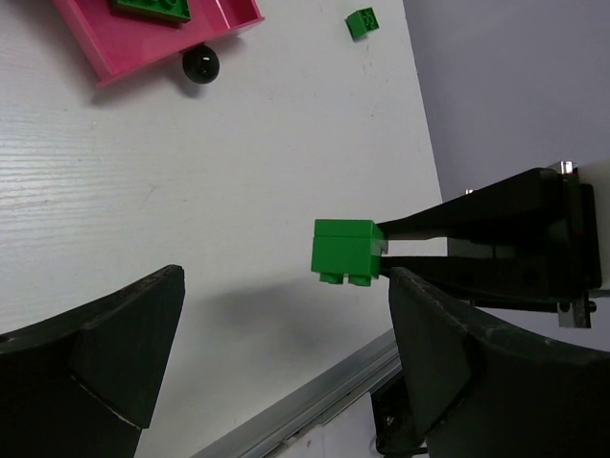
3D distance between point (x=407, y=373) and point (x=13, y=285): 22.7 centimeters.
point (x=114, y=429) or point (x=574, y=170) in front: Point (x=114, y=429).
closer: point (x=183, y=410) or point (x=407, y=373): Point (x=407, y=373).
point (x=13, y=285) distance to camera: 21.7 centimeters.
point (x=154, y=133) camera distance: 29.7 centimeters.
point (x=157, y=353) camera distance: 12.2 centimeters.
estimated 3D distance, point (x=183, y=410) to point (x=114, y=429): 21.3 centimeters.
